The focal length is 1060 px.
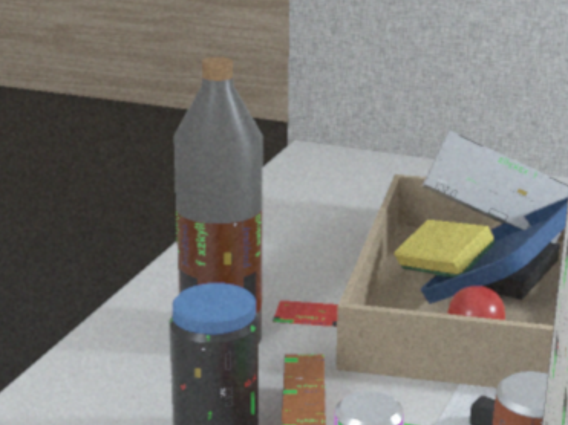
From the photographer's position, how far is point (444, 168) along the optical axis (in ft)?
4.249

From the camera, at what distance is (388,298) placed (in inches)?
49.72

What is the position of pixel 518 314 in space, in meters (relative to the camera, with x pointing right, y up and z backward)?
(0.273, -0.120, -1.226)

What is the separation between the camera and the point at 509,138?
167.1cm

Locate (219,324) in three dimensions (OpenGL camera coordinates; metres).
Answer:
(-0.054, -0.096, -0.922)

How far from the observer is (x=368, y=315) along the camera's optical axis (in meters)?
1.087

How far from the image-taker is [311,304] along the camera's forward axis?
1.256 meters

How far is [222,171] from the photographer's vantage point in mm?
1067

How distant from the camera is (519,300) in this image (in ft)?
4.127

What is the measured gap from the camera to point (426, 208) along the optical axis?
1448 millimetres

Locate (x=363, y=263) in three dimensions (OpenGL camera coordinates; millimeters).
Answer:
(88, -57, -1185)

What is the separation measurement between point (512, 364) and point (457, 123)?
694mm

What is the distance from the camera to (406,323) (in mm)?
1080

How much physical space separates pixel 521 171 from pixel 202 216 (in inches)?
16.75
